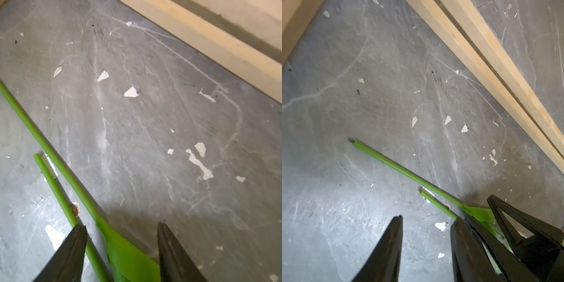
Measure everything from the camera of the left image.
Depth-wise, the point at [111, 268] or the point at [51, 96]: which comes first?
The point at [111, 268].

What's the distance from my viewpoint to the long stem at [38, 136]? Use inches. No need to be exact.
~5 in.

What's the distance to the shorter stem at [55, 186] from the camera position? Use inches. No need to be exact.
~4 in.

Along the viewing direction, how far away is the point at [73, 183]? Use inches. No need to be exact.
~4 in.

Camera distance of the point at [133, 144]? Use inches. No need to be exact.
~5 in.

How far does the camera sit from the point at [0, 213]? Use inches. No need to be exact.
~4 in.

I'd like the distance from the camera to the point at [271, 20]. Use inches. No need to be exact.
~5 in.

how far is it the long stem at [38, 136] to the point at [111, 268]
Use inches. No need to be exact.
~4 in.

